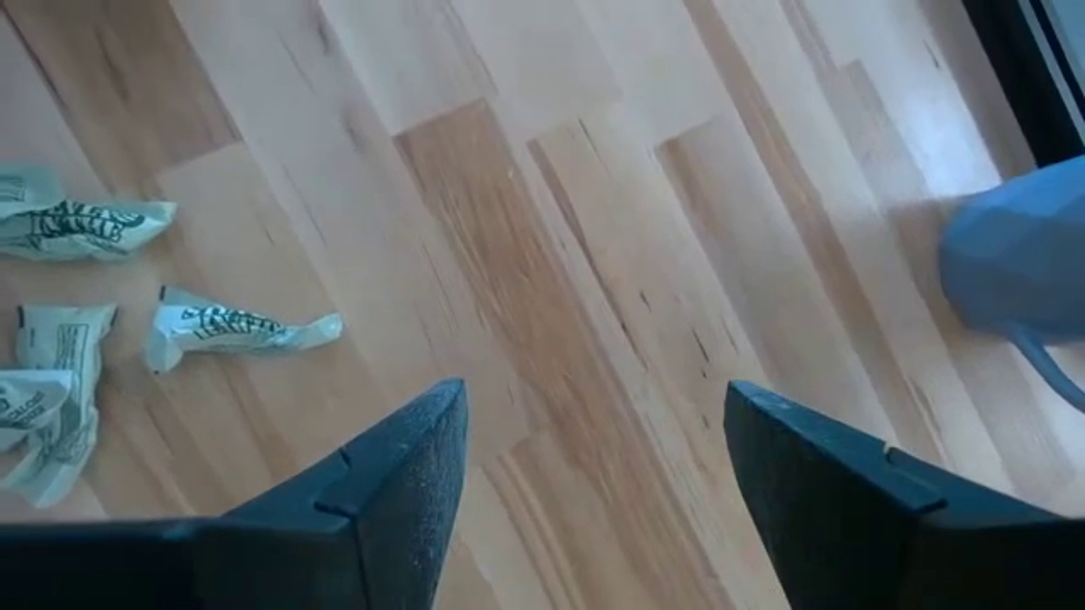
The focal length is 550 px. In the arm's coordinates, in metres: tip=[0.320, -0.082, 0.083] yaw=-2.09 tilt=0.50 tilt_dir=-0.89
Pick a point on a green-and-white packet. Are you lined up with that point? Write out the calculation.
Green-and-white packet: at (197, 324)
Where the gripper would land: (525, 383)
Gap right in the picture ≈ -0.103 m
Gap up in the picture ≈ 0.019 m
Picture right, in the arm's axes = (cos(yaw), sin(yaw)) = (cos(-2.09), sin(-2.09)) = (-0.496, -0.868)
Picture up, in the arm's axes = (-sin(yaw), cos(yaw)) = (0.868, -0.496)
Move = gap right × picture right + gap up × picture up = -0.103 × (-0.496, -0.868) + 0.019 × (0.868, -0.496) = (0.068, 0.080) m
Goal = tip + move = (0.320, -0.082) + (0.068, 0.080) = (0.388, -0.002) m
Length of the move = √(0.068² + 0.080²) = 0.105 m
Lined up (within 0.02 m)? 0.105 ≥ 0.02, so no
